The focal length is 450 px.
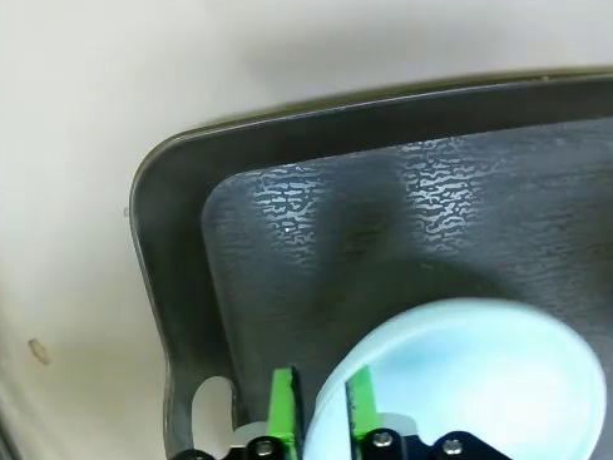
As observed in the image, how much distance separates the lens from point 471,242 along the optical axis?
0.175m

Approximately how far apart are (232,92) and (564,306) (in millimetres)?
171

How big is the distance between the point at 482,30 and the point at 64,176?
0.574 feet

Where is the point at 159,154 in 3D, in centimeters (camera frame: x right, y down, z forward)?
(-5.3, -2.7, 15.8)

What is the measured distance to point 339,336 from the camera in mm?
179

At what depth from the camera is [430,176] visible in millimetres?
168

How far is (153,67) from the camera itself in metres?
0.155

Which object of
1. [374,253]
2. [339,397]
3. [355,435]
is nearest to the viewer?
[355,435]

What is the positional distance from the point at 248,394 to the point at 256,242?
66 mm

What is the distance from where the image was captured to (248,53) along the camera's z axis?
15.6 centimetres

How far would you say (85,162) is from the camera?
161 millimetres

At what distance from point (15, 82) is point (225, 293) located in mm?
122

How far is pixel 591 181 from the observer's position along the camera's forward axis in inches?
6.78

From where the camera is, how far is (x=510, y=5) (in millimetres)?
158

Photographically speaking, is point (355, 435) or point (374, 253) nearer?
point (355, 435)

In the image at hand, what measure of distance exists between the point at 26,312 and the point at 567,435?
9.04 inches

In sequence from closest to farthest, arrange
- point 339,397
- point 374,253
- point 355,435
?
point 355,435 → point 339,397 → point 374,253

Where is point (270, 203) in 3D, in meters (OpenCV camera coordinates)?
(-0.013, -0.010, 0.166)

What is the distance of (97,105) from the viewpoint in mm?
156

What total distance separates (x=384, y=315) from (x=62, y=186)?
0.139 metres

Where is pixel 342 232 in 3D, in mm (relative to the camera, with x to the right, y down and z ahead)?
(14, 1, 170)

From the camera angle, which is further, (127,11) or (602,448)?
(602,448)

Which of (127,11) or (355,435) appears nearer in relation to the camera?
(355,435)
